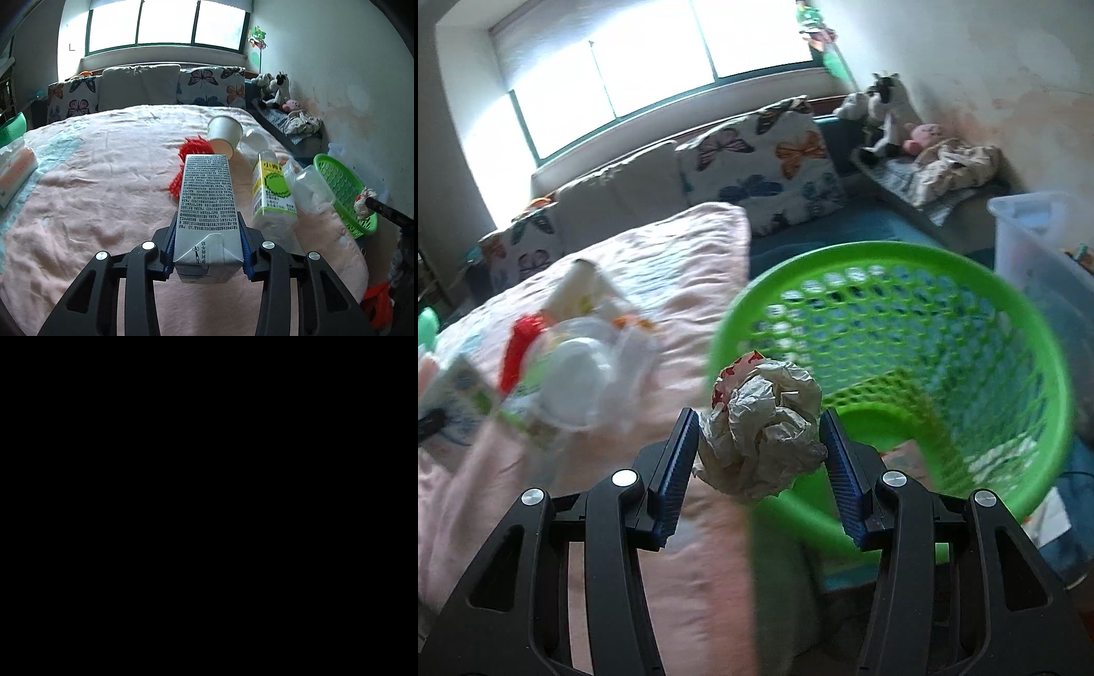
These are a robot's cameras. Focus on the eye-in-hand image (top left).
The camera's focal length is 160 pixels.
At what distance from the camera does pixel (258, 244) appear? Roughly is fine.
It's roughly 3 inches from the lens.
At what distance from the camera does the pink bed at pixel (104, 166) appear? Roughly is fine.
It's roughly 10 inches from the lens.
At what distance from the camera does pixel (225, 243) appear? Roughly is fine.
It's roughly 3 inches from the lens.
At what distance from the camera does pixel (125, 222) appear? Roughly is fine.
It's roughly 7 inches from the lens.
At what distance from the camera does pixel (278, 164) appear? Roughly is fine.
It's roughly 10 inches from the lens.
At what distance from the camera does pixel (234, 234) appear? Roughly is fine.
It's roughly 3 inches from the lens.
